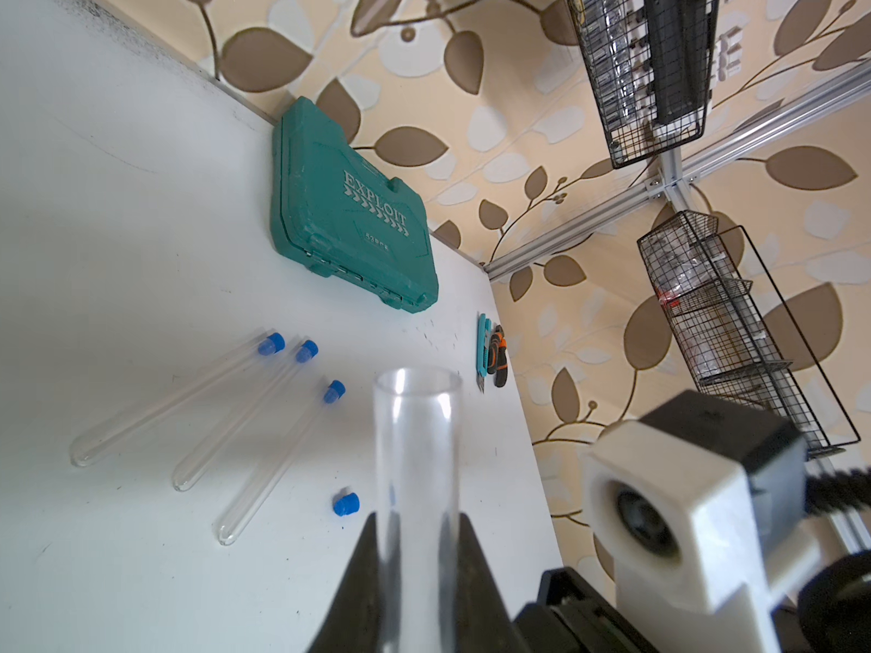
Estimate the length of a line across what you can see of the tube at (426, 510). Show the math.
Physical size ≈ 1.9 cm
Edges: (376, 510), (458, 510)
Apparent size = 458 - 376 = 82 px
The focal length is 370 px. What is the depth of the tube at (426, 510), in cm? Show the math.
Distance from the camera = focal length · physical size / apparent size = 370 · 1.9 / 82 = 8.6 cm
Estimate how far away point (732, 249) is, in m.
0.663
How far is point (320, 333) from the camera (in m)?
0.394
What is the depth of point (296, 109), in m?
0.410
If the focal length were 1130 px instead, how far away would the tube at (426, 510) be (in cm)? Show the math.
Distance from the camera = focal length · physical size / apparent size = 1130 · 1.9 / 82 = 26.2 cm
